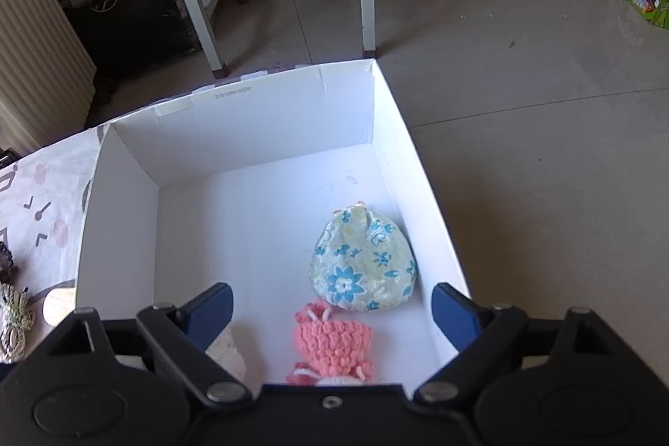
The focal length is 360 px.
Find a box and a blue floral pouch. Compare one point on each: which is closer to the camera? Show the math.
Box: at (226, 184), depth ≈ 38.5 cm
Blue floral pouch: at (364, 268), depth ≈ 29.3 cm
Compare the depths: 29.3 < 38.5
Closer to the camera: blue floral pouch
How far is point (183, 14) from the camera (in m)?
0.713
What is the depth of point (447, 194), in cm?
55.3
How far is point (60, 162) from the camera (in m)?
0.432
